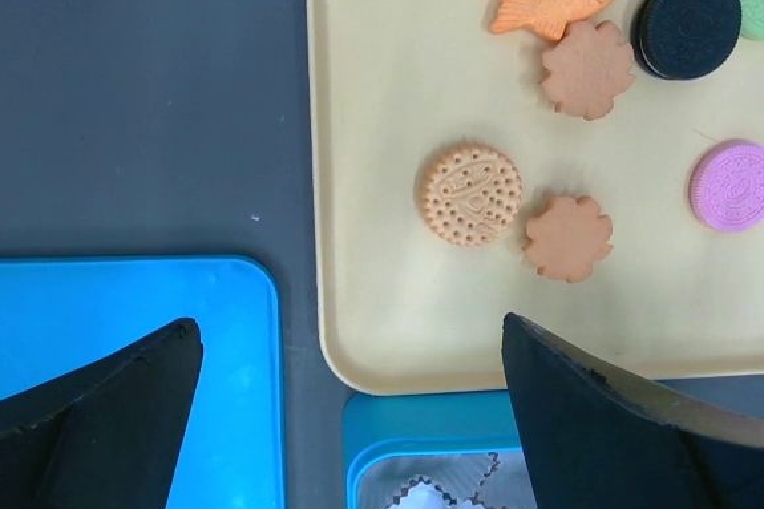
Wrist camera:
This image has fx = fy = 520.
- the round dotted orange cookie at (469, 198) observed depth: 247 mm
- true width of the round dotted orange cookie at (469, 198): 48 mm
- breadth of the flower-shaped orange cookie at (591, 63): 38 mm
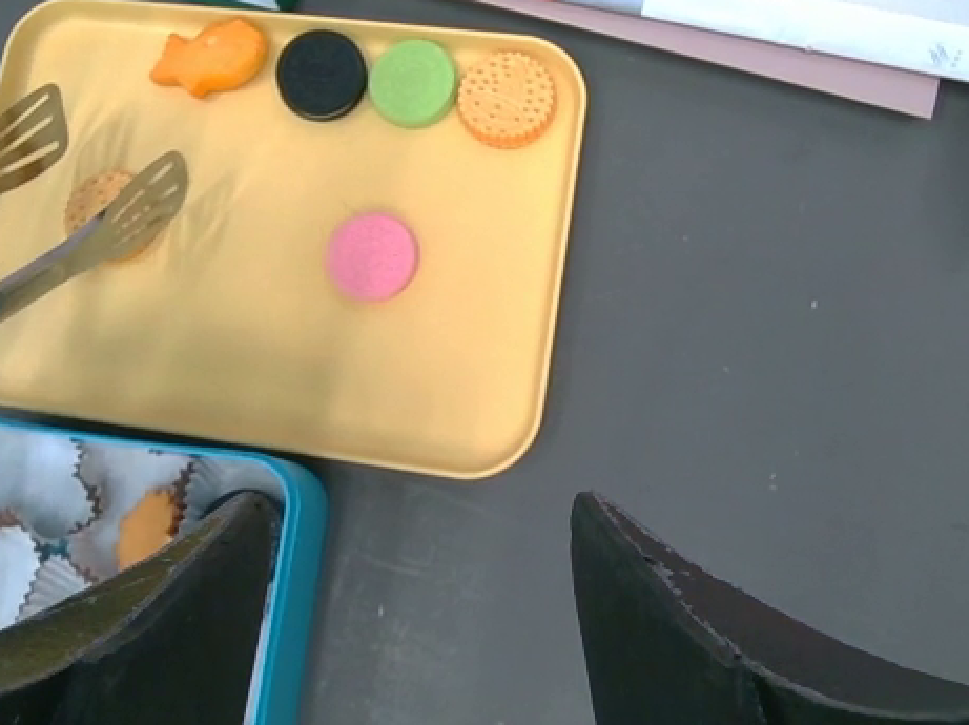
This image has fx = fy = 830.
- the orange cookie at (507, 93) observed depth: 404 mm
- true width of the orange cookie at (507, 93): 49 mm
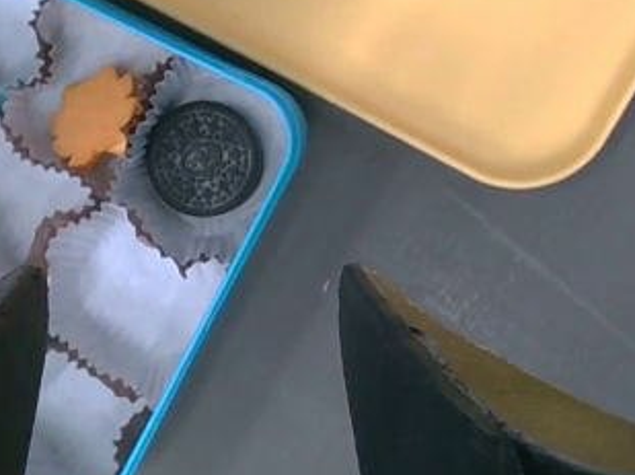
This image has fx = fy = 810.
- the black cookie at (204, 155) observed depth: 320 mm
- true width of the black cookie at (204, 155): 46 mm
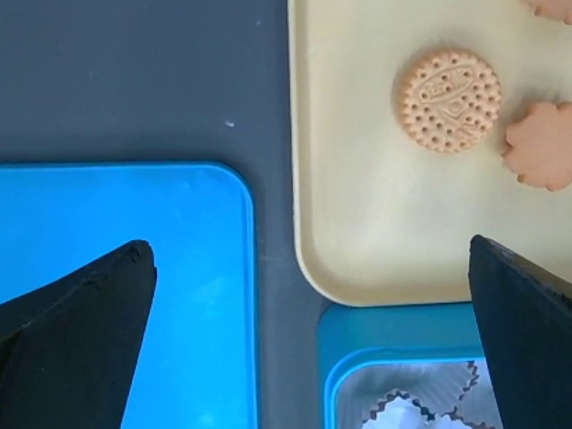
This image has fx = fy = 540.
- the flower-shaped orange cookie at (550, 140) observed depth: 258 mm
